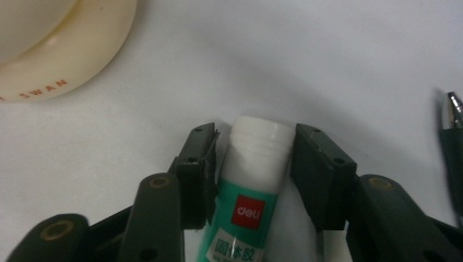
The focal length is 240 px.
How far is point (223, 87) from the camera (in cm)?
11.3
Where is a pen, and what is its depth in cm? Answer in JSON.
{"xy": [451, 135], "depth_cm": 10.3}
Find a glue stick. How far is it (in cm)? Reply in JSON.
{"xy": [251, 180], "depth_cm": 8.9}
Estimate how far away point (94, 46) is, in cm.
9.1
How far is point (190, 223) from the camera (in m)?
0.073
